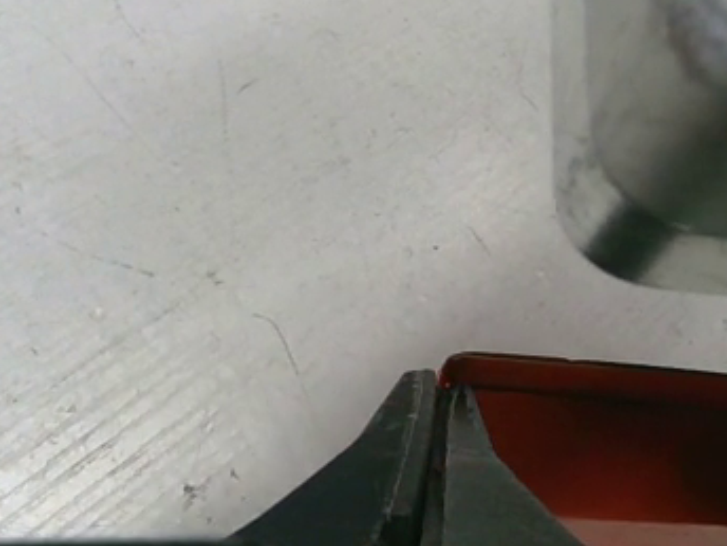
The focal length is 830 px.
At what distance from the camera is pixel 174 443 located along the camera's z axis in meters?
0.222

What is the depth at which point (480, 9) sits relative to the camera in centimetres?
27.8

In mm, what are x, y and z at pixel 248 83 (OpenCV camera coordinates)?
(-33, -56, 253)

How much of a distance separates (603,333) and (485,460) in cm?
16.7

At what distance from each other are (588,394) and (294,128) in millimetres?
132

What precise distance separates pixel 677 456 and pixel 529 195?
0.397ft

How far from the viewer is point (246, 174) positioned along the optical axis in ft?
0.806

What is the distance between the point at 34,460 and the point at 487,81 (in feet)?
0.566

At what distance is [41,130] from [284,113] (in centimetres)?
6.6

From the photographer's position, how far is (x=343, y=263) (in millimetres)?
244

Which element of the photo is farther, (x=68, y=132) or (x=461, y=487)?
(x=68, y=132)

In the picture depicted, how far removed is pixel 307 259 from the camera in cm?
24.3

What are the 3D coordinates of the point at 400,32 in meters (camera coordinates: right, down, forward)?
(0.012, -0.077, 0.269)

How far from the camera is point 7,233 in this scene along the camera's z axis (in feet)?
0.748

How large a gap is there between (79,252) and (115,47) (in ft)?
0.201

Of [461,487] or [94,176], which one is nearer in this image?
[461,487]

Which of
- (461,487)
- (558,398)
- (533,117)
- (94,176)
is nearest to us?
(461,487)

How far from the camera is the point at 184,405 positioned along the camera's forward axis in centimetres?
22.5

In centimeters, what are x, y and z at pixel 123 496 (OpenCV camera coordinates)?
(-6.0, 5.6, 21.6)

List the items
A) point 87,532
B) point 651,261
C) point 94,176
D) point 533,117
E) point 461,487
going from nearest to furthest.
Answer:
1. point 651,261
2. point 461,487
3. point 87,532
4. point 94,176
5. point 533,117

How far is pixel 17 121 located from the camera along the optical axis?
236 millimetres

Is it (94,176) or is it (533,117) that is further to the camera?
(533,117)

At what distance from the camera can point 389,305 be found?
0.244 m
